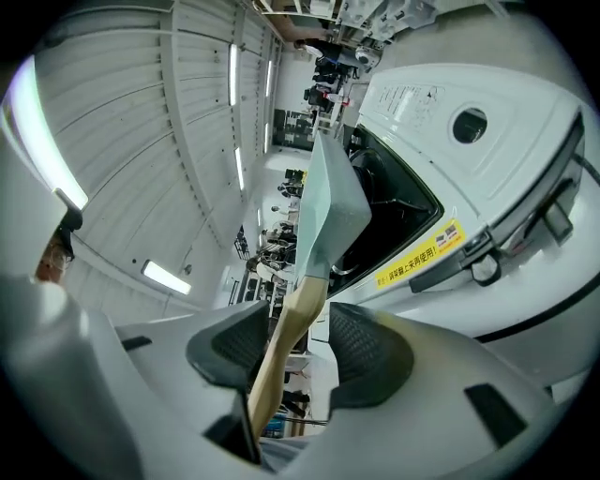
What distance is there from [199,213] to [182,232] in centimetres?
61.5

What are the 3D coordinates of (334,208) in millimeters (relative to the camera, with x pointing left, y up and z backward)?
(-25, 19, -98)

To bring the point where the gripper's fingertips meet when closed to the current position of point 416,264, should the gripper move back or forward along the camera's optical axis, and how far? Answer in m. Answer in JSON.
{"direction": "back", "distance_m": 0.028}

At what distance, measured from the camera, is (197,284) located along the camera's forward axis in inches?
113.42

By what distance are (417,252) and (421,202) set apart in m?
0.03

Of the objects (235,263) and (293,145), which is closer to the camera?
(235,263)

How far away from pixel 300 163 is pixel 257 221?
2.50 metres

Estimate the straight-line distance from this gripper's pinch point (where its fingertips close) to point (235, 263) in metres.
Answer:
4.57

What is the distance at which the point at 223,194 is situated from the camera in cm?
362.4

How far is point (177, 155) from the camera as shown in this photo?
65.37 inches

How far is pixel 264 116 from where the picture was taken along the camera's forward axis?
3946mm

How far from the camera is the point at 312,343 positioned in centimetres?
46.6

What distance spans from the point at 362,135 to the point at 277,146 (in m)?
5.70

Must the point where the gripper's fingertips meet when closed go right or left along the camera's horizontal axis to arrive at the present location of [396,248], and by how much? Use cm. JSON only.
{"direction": "right", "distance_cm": 8.4}

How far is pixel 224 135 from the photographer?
280.1cm

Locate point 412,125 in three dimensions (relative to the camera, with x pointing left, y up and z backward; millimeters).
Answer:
(-94, 92, -81)

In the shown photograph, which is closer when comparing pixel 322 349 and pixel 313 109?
pixel 322 349

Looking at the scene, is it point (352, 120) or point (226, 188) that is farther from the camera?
point (226, 188)

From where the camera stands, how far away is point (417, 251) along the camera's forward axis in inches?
3.10

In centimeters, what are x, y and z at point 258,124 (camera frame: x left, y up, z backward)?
(144.0, 385.5, -407.2)

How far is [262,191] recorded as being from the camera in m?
4.69

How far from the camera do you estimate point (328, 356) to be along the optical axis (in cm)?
32.0

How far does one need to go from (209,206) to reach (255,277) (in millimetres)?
2027

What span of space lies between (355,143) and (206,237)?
3.81 m

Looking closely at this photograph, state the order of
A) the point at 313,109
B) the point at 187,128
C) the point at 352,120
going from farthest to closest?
the point at 313,109 > the point at 187,128 > the point at 352,120

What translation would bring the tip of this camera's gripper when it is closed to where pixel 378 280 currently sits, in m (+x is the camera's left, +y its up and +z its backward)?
(-0.078, 0.012, -0.008)

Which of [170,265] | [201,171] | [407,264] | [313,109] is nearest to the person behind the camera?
[407,264]
